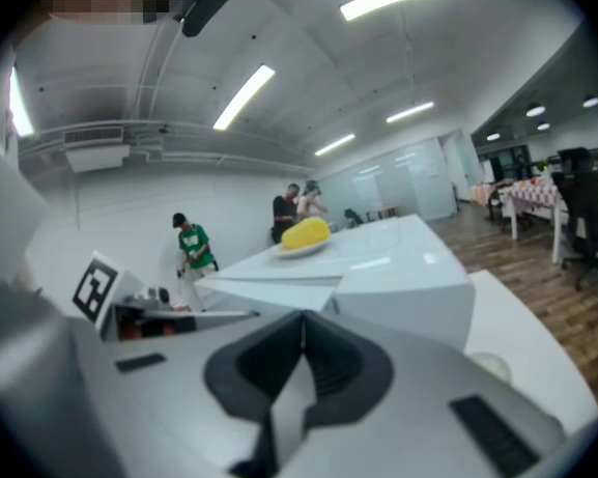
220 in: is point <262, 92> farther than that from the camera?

Nope

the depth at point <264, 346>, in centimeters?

6.8 cm

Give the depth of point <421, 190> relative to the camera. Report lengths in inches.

149.3 in

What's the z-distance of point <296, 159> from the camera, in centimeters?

520.2 cm

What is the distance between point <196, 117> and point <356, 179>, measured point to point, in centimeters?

484.0 cm

